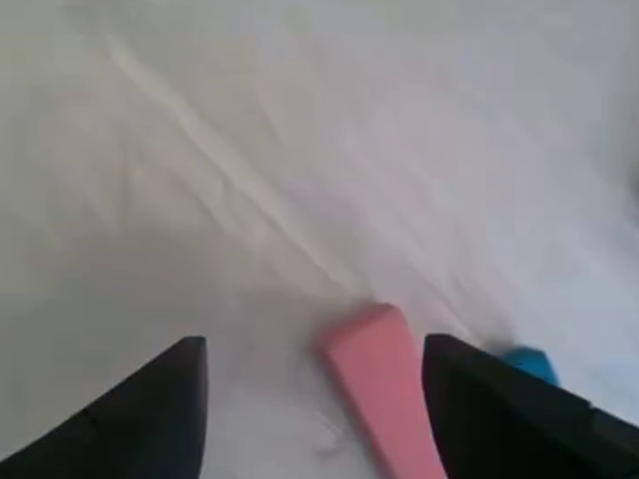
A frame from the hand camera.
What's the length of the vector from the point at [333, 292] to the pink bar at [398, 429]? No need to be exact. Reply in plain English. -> Roughly 0.04m in a straight line.
